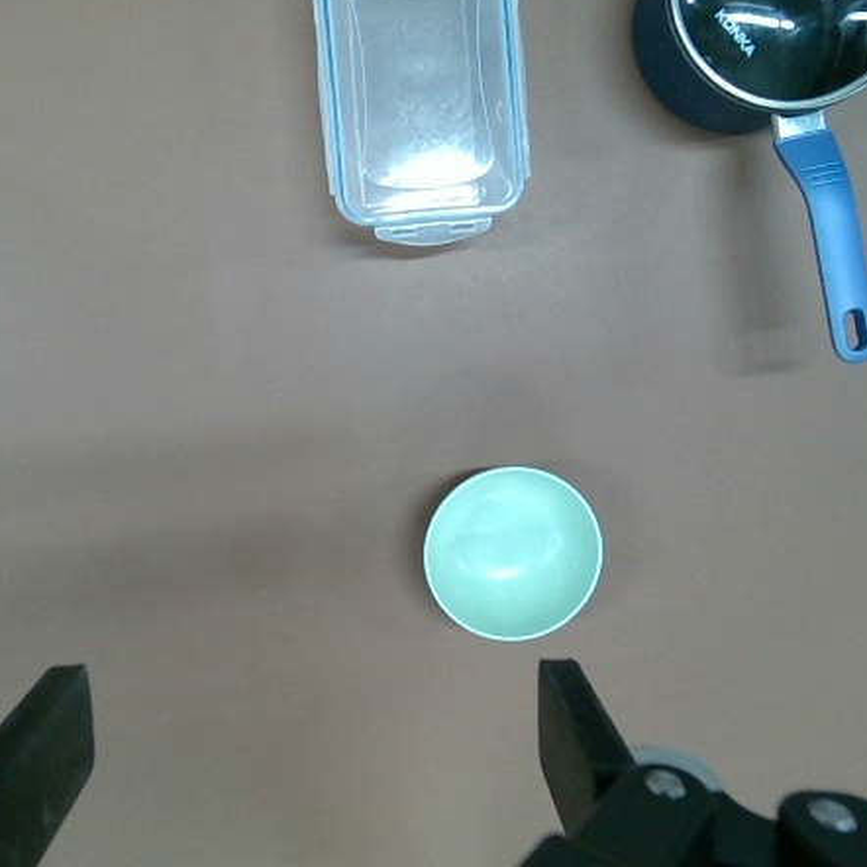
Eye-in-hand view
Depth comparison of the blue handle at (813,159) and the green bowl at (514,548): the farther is the green bowl.
